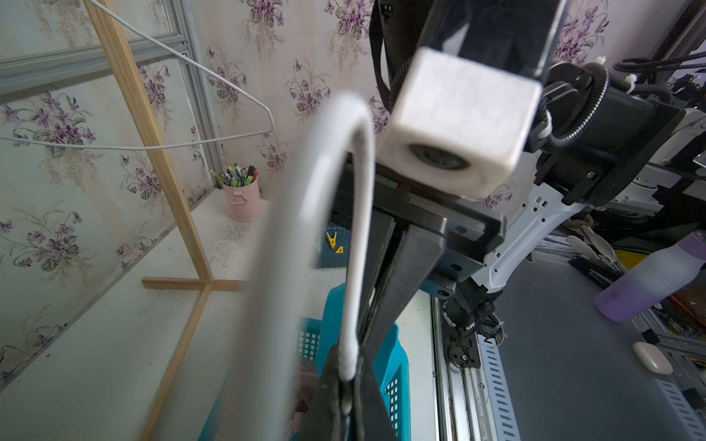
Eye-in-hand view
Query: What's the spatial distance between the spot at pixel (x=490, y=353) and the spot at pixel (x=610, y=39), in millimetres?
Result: 635 mm
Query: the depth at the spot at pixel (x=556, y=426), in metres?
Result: 0.441 m
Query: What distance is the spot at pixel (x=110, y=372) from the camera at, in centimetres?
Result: 42.8 cm
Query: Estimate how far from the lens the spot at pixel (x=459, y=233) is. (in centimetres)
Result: 13.0 cm
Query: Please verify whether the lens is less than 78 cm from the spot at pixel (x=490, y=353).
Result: Yep
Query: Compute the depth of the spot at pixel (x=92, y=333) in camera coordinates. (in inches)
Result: 18.5 in
